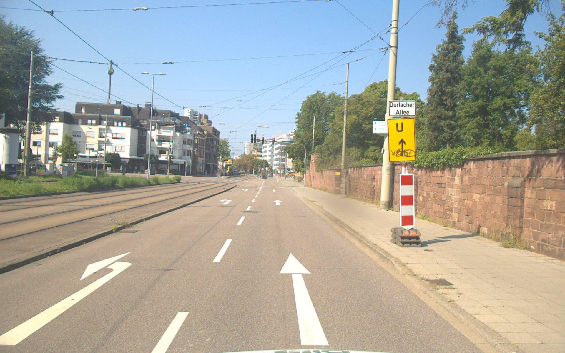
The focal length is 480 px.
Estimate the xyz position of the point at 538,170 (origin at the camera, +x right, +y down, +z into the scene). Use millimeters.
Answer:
(5030, -59, 9500)

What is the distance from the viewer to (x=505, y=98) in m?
48.7

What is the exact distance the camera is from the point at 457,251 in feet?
30.8

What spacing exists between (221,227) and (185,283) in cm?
711

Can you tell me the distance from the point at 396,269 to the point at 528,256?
283cm

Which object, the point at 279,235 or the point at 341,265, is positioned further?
the point at 279,235

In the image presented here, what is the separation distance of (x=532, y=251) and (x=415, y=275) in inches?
143

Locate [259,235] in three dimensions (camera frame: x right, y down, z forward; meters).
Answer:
(-0.68, 1.47, 11.84)

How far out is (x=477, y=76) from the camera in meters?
50.7

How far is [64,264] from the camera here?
776 centimetres

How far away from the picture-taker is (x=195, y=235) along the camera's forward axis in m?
11.7

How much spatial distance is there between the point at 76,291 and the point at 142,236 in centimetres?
536

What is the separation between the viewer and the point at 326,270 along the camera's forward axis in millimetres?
7543

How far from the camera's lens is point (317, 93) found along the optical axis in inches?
2957

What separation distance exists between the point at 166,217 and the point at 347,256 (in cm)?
926

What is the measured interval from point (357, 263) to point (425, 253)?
1.50 meters

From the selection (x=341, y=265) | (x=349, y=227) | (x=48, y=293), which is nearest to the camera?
(x=48, y=293)

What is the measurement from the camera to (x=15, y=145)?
130 feet

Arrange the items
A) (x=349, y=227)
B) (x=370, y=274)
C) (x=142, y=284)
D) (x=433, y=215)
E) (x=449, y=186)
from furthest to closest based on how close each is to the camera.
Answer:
(x=433, y=215) > (x=449, y=186) > (x=349, y=227) > (x=370, y=274) > (x=142, y=284)

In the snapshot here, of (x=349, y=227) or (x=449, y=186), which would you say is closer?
(x=349, y=227)

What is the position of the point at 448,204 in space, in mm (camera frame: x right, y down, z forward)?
(4830, 868, 14277)

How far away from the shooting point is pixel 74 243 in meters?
9.64

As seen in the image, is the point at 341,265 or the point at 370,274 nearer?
the point at 370,274
